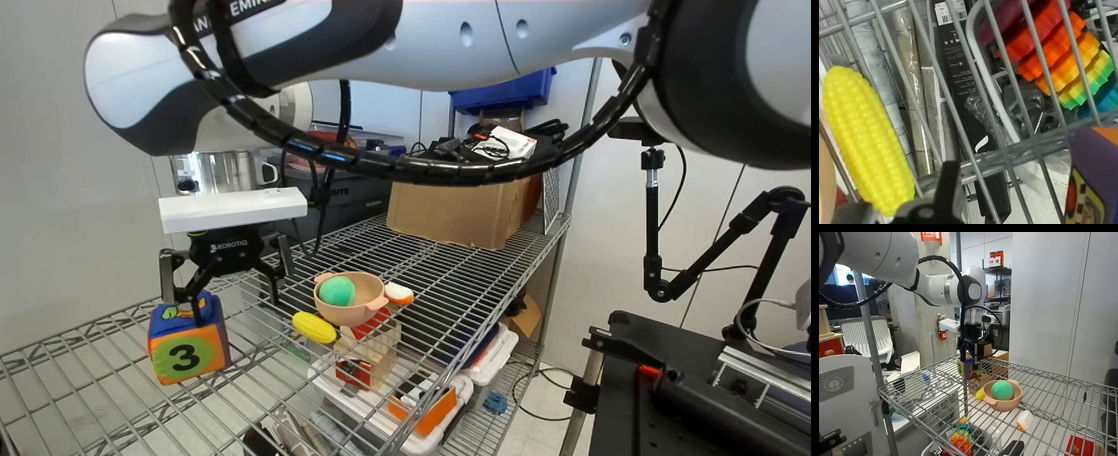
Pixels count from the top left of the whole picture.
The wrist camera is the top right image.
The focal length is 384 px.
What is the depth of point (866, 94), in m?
0.211
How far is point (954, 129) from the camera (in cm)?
78.2
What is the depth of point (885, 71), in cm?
76.3
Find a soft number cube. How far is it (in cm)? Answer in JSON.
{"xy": [1109, 181], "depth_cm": 17.4}
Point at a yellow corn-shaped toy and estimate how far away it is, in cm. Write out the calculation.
Pixel: (865, 137)
Endpoints: (840, 152), (893, 128)
Size in pixels = √((893 − 840)² + (152 − 128)²) = 58 px
True size ≈ 3.1 cm
Distance = focal length × true size / size in pixels = 384 × 3.1 / 58 = 20.5 cm
